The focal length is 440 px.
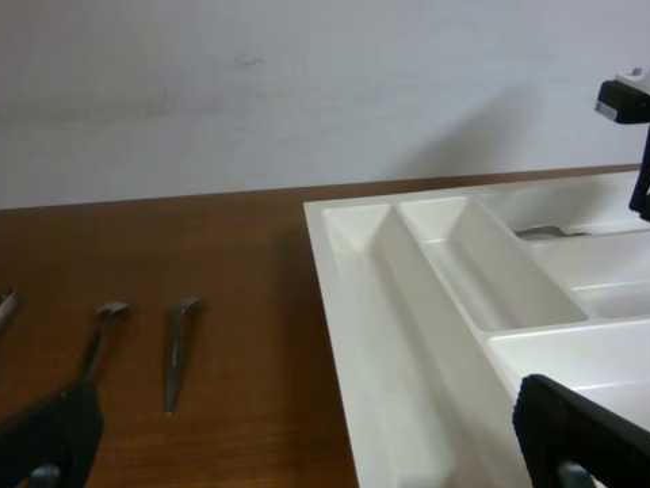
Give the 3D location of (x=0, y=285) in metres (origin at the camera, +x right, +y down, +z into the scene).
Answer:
(-0.331, 0.042, 0.435)

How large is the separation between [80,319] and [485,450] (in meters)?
0.34

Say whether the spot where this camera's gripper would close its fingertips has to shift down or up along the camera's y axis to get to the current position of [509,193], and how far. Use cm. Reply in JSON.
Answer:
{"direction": "up", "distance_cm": 8.7}

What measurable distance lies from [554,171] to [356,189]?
287 millimetres

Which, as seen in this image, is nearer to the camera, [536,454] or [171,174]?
[536,454]

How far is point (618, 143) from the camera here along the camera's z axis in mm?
628

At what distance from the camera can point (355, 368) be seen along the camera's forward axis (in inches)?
9.91

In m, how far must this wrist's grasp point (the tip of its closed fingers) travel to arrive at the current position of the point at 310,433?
0.20

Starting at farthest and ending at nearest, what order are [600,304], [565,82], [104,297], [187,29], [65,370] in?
1. [565,82]
2. [187,29]
3. [104,297]
4. [600,304]
5. [65,370]

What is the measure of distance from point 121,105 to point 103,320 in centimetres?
30.0

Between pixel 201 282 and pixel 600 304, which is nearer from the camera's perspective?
pixel 600 304

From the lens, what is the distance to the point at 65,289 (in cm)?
42.3

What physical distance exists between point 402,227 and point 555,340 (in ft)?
0.61

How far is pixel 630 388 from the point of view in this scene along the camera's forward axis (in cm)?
29.4

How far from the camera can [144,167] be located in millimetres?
584

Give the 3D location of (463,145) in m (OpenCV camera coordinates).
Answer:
(0.191, -0.135, 0.611)

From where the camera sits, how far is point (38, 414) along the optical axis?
74 millimetres

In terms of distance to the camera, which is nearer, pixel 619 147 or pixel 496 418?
pixel 496 418

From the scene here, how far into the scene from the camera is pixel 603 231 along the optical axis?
0.48m

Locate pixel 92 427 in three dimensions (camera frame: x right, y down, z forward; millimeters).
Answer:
(-50, 39, 92)

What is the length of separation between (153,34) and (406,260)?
39.7 cm

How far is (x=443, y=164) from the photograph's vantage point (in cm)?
62.1

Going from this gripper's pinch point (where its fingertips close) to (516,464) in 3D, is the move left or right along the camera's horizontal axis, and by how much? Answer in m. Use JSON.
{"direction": "right", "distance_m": 0.100}

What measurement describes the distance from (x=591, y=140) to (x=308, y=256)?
0.45m

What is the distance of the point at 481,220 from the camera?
0.43 m

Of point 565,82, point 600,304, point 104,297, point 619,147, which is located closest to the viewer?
point 600,304

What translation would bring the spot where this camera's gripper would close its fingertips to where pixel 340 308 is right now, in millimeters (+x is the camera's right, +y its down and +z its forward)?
(14, 10, 205)
